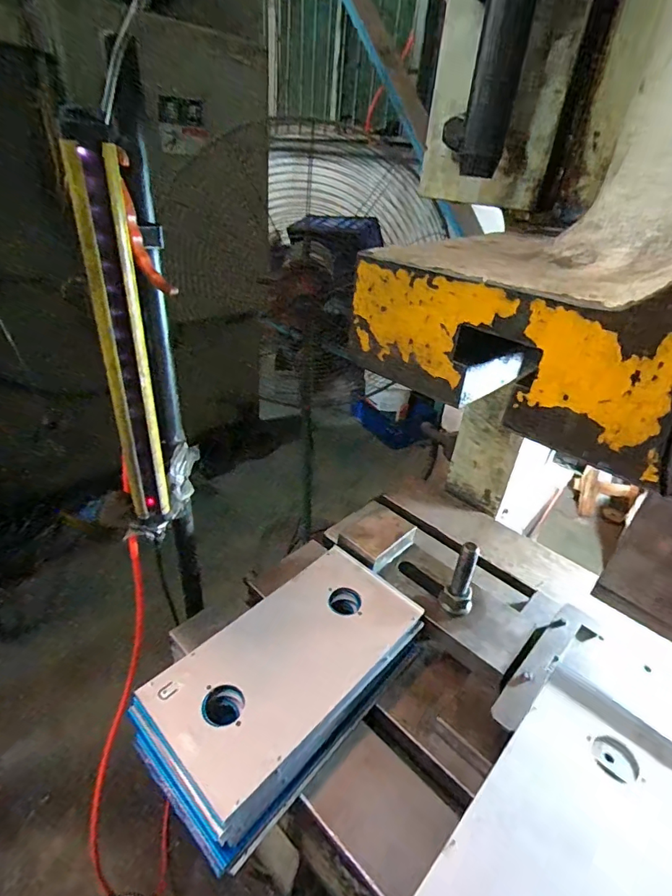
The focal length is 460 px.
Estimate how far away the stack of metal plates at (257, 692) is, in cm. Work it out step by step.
Edge pixels: (371, 570), (176, 815)
Physical size ≈ 33.7 cm
Size in the image = √((371 − 176)² + (815 − 570)²) = 313 px
Distance = focal length × physical size / size in the image = 460 × 33.7 / 313 = 49.5 cm
